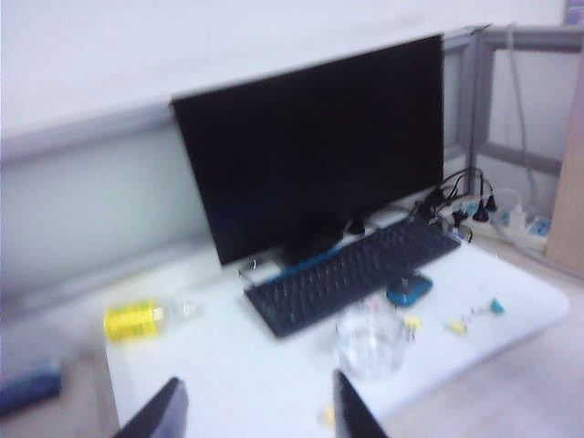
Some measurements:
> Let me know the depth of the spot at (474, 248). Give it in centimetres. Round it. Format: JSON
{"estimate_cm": 87}
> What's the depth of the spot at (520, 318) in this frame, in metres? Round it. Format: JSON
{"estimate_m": 0.68}
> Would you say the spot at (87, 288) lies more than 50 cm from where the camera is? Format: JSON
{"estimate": true}
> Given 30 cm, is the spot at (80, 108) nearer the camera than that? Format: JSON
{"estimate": false}
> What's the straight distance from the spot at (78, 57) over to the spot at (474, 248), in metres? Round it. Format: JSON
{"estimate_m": 0.80}
